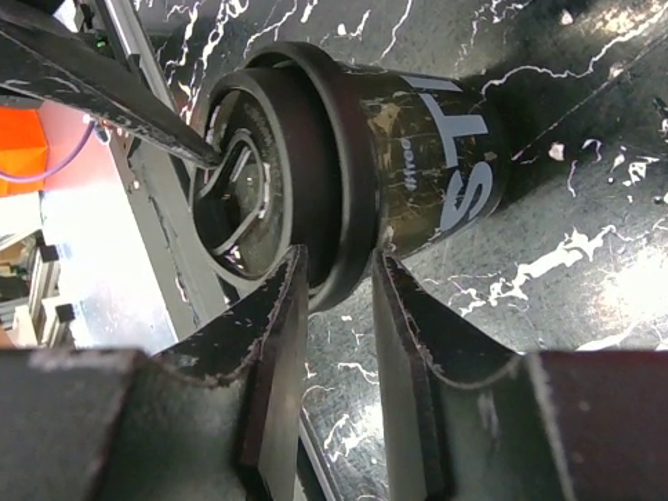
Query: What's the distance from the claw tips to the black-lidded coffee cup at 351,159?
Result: That's about 28mm.
